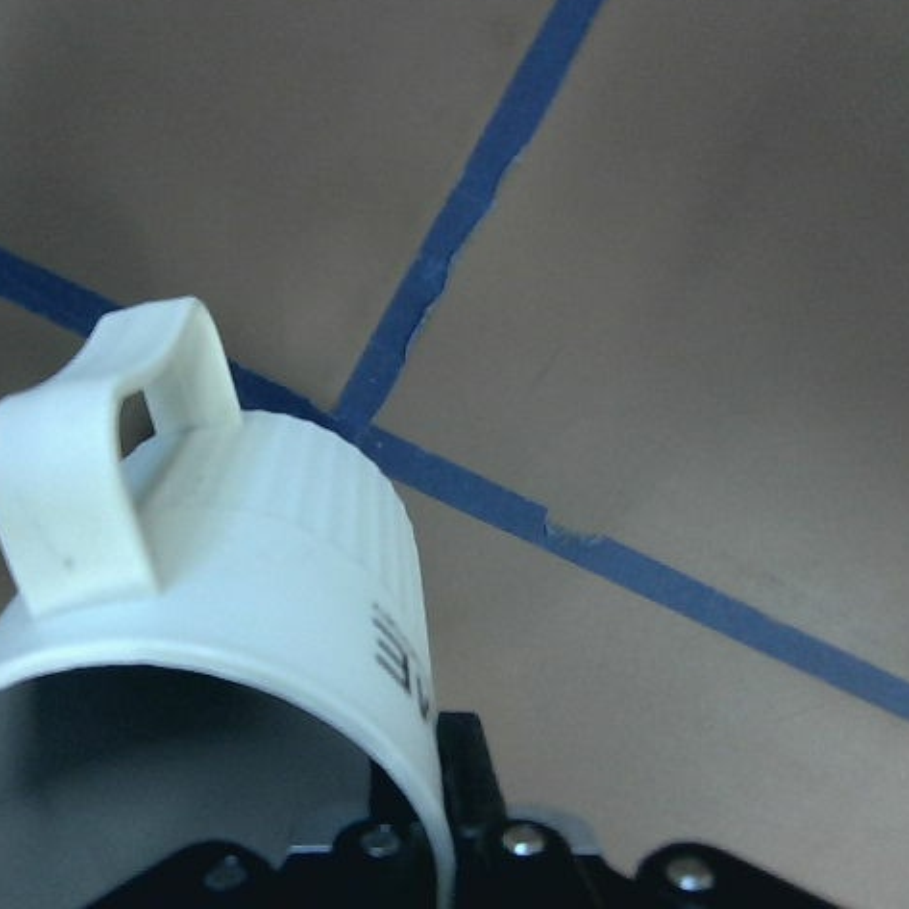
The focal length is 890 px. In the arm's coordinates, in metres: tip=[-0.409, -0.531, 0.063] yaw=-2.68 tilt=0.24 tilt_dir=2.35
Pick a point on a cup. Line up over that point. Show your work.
Cup: at (177, 642)
Where the gripper would land: (384, 602)
Offset right in the picture: about -0.037 m
Offset up in the picture: about 0.050 m (as if seen from straight overhead; perspective puts the point's pixel below the landing spot)
Picture right, in the arm's axes = (cos(yaw), sin(yaw)) = (cos(-2.68), sin(-2.68)) = (-0.895, -0.445)
Picture up, in the arm's axes = (-sin(yaw), cos(yaw)) = (0.445, -0.895)
Move = offset right * picture right + offset up * picture up = -0.037 * (-0.895, -0.445) + 0.050 * (0.445, -0.895) = (0.055, -0.028) m
New position = tip + move = (-0.409, -0.531) + (0.055, -0.028) = (-0.354, -0.559) m
Length of the move = sqrt(0.055^2 + (-0.028)^2) = 0.062 m
Lined up already (within 0.02 m)? 0.062 >= 0.02, so no
